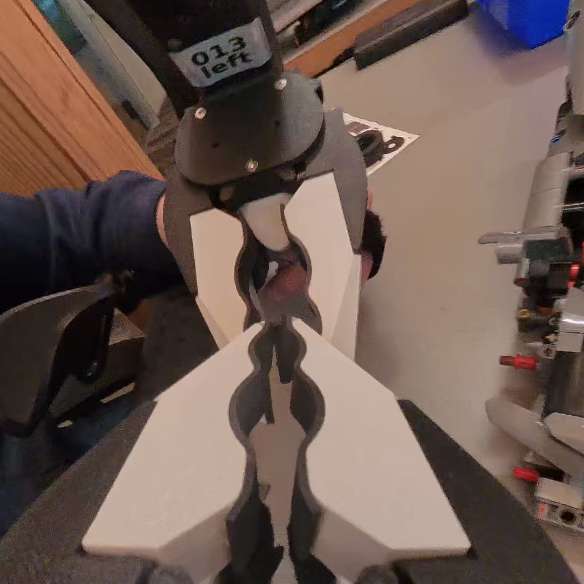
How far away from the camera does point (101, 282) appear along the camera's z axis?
349 mm

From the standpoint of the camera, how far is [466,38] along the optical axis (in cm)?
48.9

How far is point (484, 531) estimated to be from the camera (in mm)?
61

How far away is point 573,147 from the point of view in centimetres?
22.5

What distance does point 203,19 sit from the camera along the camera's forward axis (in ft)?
0.545

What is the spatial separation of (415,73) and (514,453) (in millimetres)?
441

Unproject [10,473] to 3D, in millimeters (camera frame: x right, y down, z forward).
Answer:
(-217, 142, 279)

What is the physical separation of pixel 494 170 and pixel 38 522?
0.343m

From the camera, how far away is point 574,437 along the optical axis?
0.445 feet

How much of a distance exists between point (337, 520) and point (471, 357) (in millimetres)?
182

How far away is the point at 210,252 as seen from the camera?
7.37 inches

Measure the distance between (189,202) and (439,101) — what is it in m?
0.322

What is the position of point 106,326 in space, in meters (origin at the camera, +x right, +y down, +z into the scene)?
(-0.144, 0.031, 0.303)

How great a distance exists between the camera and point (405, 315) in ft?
0.857

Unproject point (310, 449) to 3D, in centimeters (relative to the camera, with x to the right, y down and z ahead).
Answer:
(0.4, 3.3, 7.7)

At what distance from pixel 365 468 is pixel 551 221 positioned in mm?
180

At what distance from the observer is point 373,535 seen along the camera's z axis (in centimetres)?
6.0
